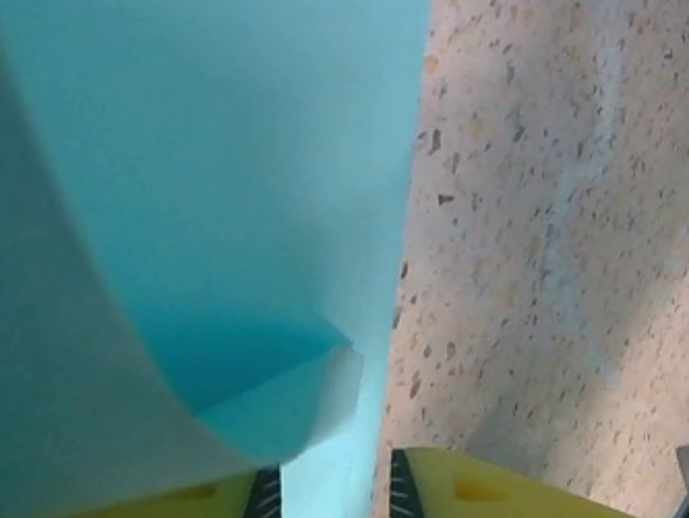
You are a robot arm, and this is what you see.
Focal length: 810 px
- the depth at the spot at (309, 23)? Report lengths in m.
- 0.080 m.
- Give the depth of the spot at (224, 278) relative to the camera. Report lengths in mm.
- 83 mm.
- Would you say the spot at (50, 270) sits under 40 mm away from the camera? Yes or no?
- No.
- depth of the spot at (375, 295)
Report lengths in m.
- 0.108 m.
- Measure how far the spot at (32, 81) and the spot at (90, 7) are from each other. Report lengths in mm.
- 7 mm.
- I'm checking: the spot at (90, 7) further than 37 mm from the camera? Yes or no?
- Yes.
